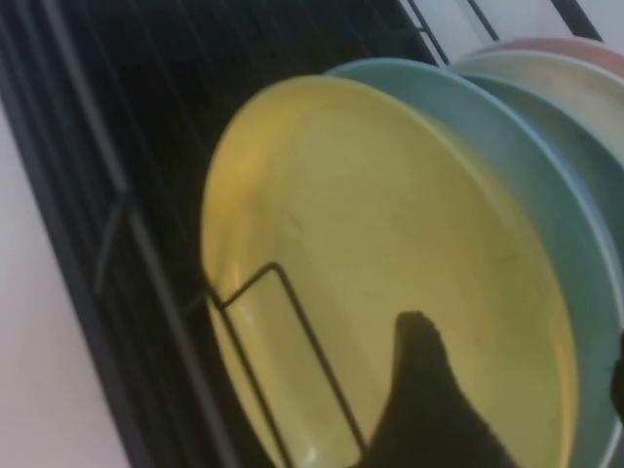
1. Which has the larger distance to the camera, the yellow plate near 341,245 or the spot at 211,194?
spot at 211,194
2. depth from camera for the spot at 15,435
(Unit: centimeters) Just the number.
26.9
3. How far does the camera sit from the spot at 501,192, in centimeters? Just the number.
17.6
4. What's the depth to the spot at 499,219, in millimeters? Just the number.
171
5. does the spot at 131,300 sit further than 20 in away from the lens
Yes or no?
No
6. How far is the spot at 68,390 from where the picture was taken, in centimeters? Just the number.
28.6
